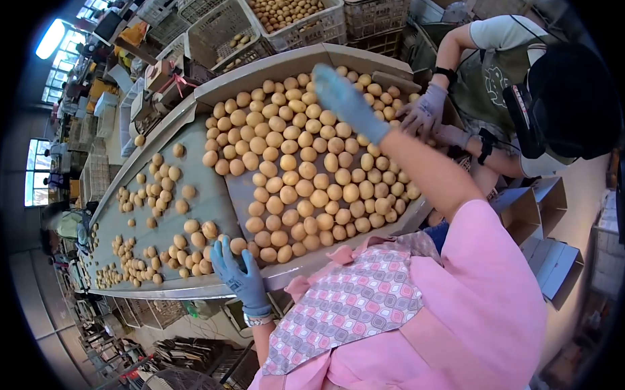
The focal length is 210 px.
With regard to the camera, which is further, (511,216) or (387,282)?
(511,216)

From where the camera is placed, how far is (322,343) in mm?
202

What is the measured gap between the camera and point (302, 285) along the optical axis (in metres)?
0.341

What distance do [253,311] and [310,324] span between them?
21.1 cm

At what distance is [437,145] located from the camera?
54.4 cm

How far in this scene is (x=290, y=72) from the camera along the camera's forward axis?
1.733 ft

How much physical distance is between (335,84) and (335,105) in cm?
4.3

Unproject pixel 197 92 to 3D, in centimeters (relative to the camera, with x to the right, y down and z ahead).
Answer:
(-33.1, -29.2, 47.2)

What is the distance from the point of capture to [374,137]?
1.116 feet

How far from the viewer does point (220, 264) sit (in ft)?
1.374

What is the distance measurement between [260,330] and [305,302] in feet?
0.618

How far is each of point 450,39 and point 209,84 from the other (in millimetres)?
696

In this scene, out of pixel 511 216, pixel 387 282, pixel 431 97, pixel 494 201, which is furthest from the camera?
pixel 494 201

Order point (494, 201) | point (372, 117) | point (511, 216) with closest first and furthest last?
point (372, 117)
point (511, 216)
point (494, 201)

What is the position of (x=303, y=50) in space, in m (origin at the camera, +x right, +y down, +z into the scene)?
(-0.029, -0.404, 0.477)

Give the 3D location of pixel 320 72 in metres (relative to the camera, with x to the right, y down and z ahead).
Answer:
(0.015, -0.245, 0.360)

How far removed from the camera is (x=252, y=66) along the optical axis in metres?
0.475

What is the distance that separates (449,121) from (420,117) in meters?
0.319

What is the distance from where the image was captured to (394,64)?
0.483 metres

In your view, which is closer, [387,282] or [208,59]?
[387,282]

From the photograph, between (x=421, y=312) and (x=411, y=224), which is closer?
(x=421, y=312)

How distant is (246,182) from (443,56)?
0.670 meters

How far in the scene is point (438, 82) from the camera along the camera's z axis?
1.417 ft
